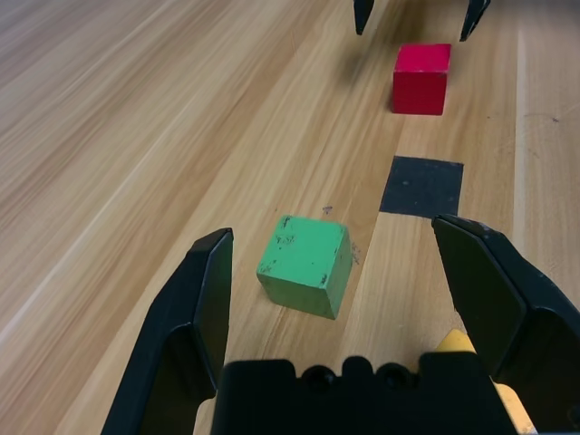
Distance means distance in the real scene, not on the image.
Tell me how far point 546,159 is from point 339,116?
16.2 cm

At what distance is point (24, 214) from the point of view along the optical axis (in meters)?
0.328

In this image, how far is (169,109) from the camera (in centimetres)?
37.9

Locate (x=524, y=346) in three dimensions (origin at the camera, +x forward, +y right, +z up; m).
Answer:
(0.080, 0.053, -0.029)

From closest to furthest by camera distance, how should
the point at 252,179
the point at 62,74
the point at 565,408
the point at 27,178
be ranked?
the point at 565,408 < the point at 252,179 < the point at 27,178 < the point at 62,74

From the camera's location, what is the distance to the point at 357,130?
30.9 centimetres

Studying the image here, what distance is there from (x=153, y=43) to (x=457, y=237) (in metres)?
0.484

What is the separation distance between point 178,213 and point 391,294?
17.6 cm

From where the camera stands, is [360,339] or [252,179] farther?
[252,179]

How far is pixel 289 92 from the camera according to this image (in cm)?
35.5

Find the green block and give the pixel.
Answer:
(305, 263)

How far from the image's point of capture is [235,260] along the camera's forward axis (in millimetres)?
251

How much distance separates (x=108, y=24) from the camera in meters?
0.534

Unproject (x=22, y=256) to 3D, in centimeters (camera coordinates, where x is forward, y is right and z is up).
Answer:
(29.5, -22.2, -3.1)

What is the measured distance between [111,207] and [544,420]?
31.8cm

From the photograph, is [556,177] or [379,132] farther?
[379,132]

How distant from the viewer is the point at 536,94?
0.285 meters

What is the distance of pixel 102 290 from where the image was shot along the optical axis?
257 millimetres
